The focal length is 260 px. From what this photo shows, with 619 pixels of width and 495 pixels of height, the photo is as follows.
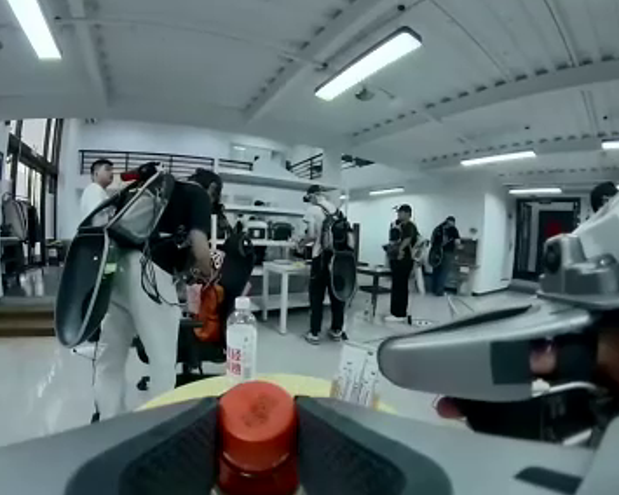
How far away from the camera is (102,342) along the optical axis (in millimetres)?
894

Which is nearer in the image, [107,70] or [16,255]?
[107,70]

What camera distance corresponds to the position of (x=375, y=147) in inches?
194.83

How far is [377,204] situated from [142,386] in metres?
6.23

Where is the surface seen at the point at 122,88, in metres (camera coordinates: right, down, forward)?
(-2.128, -2.000, 2.426)

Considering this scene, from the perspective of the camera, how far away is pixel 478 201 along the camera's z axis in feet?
18.79

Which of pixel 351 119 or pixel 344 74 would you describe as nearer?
pixel 344 74

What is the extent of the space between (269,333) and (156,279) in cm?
199.0

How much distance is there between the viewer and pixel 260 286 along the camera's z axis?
3.36m

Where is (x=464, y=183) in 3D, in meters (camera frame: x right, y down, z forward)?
(3.605, -1.489, 5.834)

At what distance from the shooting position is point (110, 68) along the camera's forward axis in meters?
2.02

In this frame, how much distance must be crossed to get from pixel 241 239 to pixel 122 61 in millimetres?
2421

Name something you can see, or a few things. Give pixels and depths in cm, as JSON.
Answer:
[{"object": "bottle", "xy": [260, 467], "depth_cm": 8.7}]

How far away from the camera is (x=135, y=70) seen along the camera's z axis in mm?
2174

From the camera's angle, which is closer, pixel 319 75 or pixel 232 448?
pixel 232 448

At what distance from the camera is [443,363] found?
0.383 ft

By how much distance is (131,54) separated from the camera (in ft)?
6.30

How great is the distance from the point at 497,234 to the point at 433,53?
5220 mm
